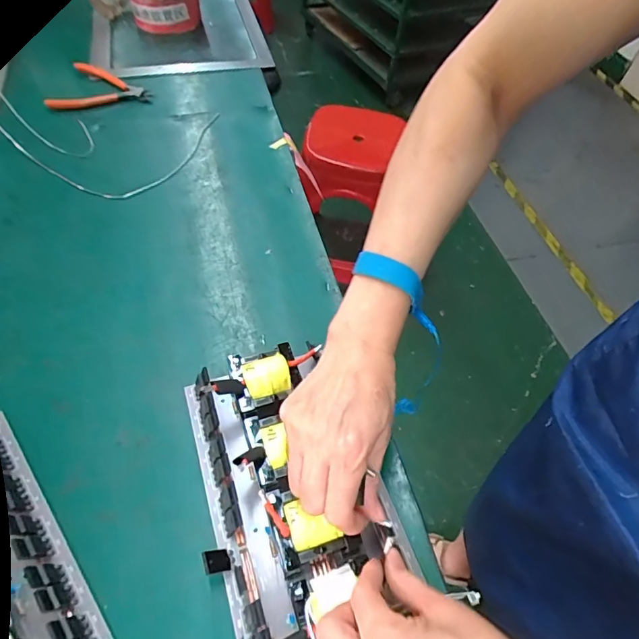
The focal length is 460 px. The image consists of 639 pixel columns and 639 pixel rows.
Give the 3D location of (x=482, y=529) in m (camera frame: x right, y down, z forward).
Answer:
(0.262, 0.338, 0.743)

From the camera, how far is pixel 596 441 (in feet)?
1.62

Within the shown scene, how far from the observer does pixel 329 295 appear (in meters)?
0.50

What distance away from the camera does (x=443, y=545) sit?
3.364ft

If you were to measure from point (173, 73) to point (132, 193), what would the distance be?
30.3 centimetres

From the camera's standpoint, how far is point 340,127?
4.075ft

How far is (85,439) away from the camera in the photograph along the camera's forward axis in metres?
0.39

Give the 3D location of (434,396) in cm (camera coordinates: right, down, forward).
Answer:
(34.0, 22.8, 136.4)

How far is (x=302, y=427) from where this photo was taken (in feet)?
0.99

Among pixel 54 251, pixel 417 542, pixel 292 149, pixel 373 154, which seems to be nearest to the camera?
pixel 417 542

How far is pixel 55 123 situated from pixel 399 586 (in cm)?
71.5

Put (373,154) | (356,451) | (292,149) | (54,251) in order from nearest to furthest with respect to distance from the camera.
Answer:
(356,451) → (54,251) → (292,149) → (373,154)

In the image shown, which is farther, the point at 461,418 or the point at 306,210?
the point at 461,418

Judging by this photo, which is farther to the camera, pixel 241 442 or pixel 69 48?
pixel 69 48

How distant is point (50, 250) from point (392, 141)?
1047mm

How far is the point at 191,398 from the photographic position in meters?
0.42

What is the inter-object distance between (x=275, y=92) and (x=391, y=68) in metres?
0.59

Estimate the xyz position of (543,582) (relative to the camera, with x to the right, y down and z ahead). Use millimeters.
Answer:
(311, 365, 639)

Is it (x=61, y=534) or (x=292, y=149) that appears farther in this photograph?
(x=292, y=149)

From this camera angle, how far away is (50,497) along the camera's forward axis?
1.174 ft

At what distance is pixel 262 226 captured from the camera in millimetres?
565

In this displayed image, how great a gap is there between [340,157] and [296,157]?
0.62m

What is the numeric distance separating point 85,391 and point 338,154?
3.222 feet
